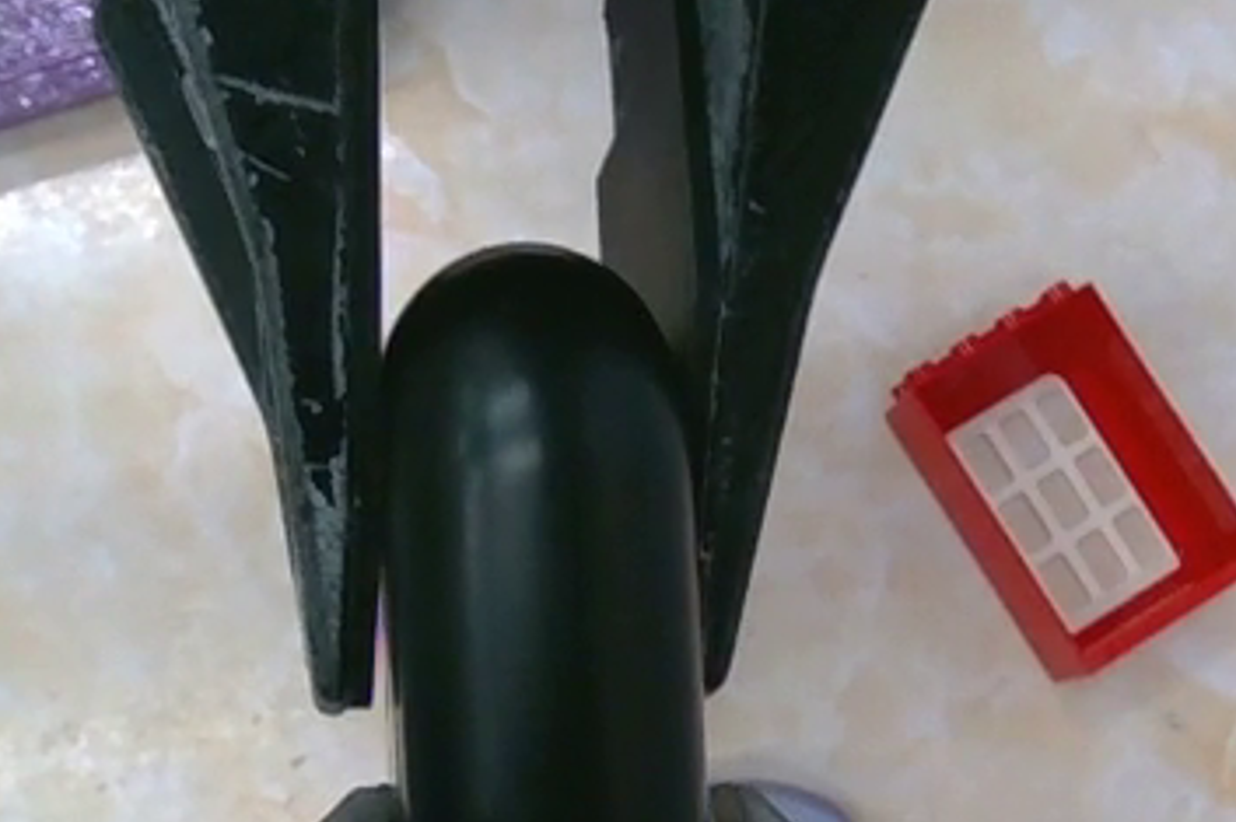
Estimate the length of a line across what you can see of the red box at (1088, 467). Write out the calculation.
Actual size ~ 7.2 cm
Endpoints: (969, 545), (1175, 412)
Apparent size = sqrt((1175 - 969)**2 + (545 - 412)**2) = 245 px
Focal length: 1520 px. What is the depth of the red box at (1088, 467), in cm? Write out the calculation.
Distance = focal length * actual size / apparent size = 1520 * 7.2 / 245 = 44.7 cm
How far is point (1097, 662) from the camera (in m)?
0.43
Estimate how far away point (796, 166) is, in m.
0.12
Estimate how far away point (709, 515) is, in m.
0.13
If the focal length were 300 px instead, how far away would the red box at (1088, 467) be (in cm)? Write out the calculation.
Distance = focal length * actual size / apparent size = 300 * 7.2 / 245 = 8.8 cm
